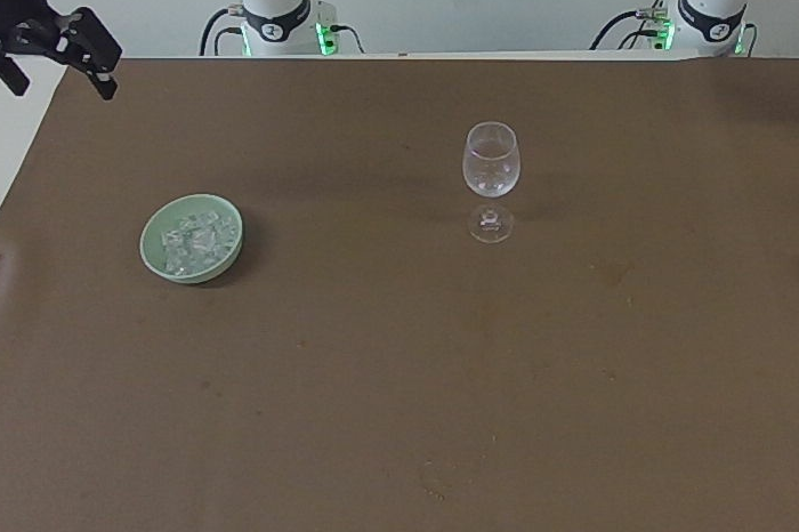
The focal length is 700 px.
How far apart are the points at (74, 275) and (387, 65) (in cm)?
58.2
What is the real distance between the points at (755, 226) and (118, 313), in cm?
90.9
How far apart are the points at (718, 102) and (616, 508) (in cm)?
68.7
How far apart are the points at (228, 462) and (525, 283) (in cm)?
43.7
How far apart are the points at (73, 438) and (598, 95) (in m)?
0.91
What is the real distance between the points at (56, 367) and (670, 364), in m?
0.80
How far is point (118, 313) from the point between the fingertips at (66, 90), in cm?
36.2
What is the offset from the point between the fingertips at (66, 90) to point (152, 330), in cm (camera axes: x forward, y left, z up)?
22.4, 2.3, -28.8
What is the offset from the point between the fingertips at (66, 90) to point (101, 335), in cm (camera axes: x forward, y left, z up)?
21.6, 8.7, -29.2
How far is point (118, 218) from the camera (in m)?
1.04
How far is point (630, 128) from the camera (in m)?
1.16
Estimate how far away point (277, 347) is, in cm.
92.3
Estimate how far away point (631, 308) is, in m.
0.97
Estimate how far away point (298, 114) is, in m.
1.17
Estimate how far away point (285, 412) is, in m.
0.88
